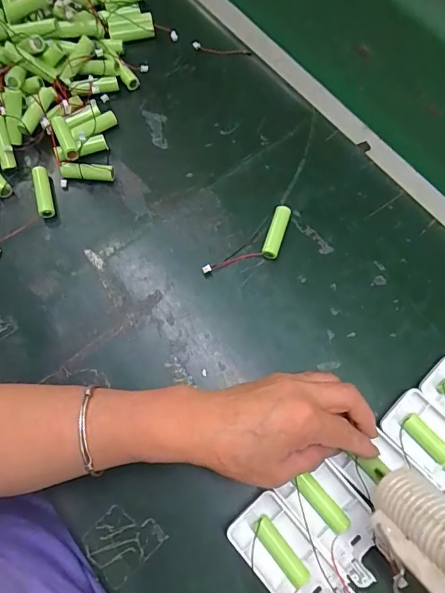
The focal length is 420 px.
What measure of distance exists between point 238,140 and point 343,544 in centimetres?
36.9

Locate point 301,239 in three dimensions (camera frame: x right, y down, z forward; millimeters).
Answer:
(73, -53, 388)

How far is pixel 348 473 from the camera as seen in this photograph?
313 mm

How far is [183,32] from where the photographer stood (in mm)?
460

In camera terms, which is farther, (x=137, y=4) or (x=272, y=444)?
(x=137, y=4)

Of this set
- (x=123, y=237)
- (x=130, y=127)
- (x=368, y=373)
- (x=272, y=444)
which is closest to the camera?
(x=272, y=444)

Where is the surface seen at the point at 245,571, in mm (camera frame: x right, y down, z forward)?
(16, 198, 301)

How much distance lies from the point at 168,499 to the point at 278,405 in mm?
122

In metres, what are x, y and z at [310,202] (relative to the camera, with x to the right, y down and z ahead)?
(0.085, -0.091, 0.404)

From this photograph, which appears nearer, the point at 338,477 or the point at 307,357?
the point at 338,477

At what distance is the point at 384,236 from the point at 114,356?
0.884 feet

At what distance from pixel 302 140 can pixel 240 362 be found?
0.23 metres

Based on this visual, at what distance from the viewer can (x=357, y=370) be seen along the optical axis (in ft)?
1.15

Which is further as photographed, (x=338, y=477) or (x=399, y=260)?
(x=399, y=260)

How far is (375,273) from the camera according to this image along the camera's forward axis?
0.38m

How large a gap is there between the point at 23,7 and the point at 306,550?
56.3 cm

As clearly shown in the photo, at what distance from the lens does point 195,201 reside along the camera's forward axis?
400 mm

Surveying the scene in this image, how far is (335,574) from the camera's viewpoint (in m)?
0.29

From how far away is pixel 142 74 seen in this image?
0.45m

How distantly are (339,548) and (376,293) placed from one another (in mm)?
205

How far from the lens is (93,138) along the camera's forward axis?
412 millimetres

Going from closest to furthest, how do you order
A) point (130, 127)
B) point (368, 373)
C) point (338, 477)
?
point (338, 477)
point (368, 373)
point (130, 127)

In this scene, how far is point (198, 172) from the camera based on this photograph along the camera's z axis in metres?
0.41
